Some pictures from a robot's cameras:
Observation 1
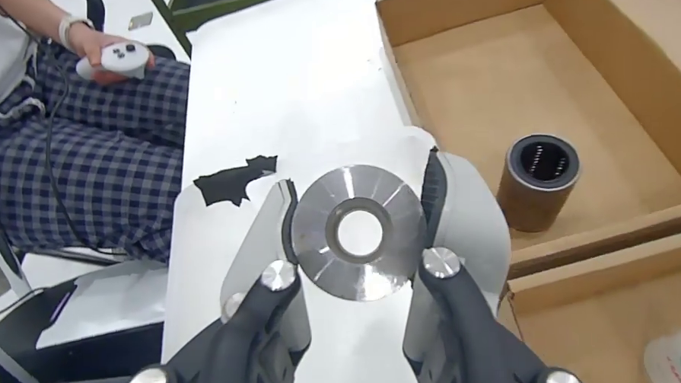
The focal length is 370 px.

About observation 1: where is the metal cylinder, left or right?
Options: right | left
right

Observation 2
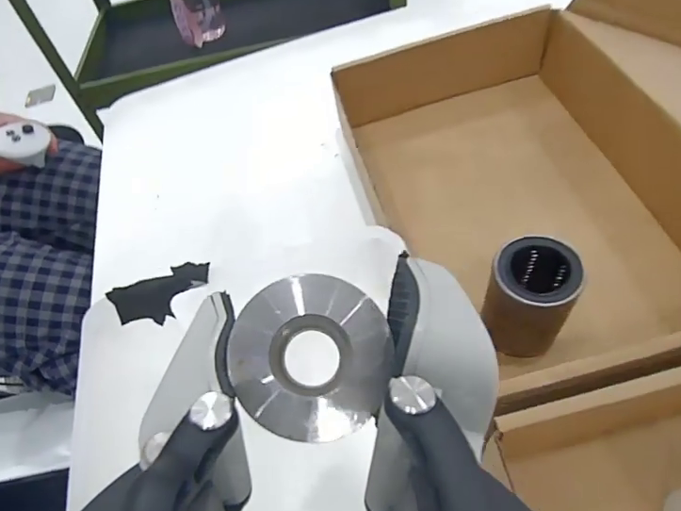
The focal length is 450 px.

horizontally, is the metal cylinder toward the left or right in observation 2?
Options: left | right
right

